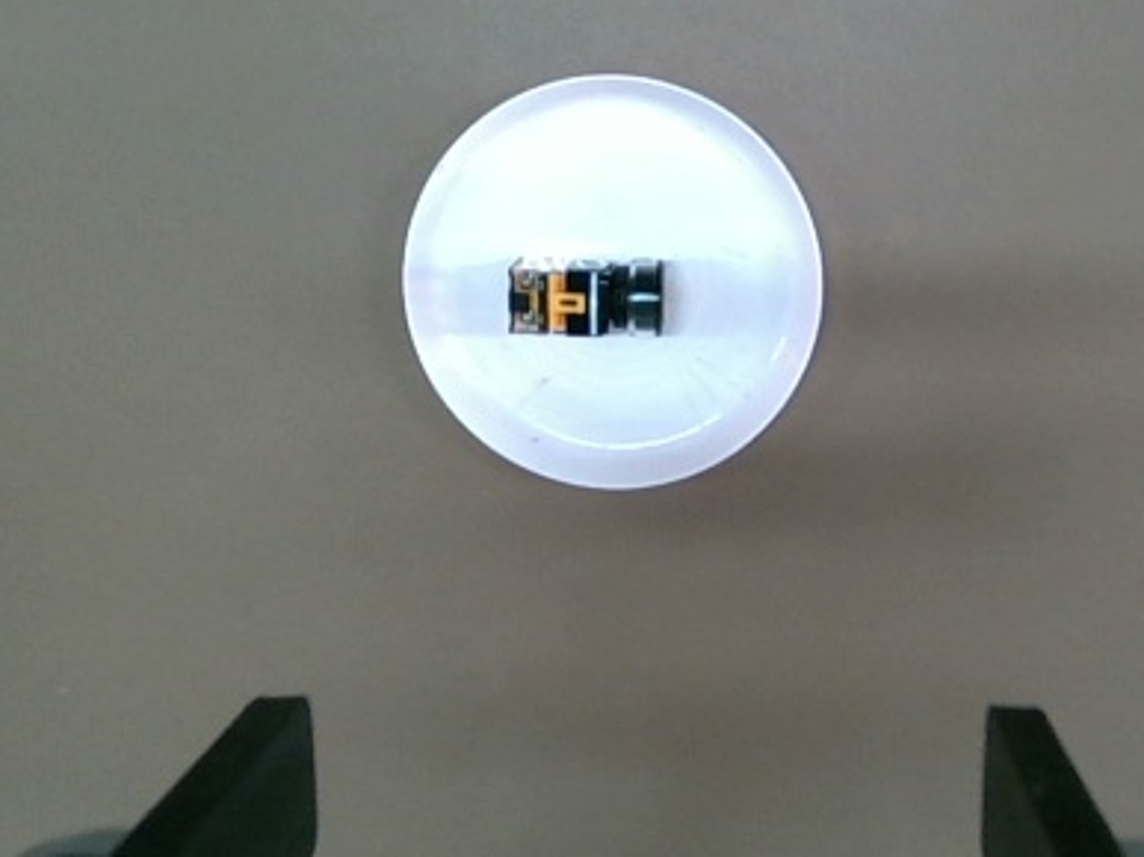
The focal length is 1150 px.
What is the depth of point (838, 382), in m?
0.530
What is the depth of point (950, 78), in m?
0.506
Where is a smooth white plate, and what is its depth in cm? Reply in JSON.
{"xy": [492, 418], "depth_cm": 52.8}
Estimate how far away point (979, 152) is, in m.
0.512
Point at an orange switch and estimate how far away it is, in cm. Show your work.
Location: (589, 299)
Edges: (506, 299), (663, 299)
Span in the image = 663 − 506 = 157 px
Actual span ≈ 6.7 cm
Depth = focal length × actual span / span in the image = 1150 × 6.7 / 157 = 49.1 cm
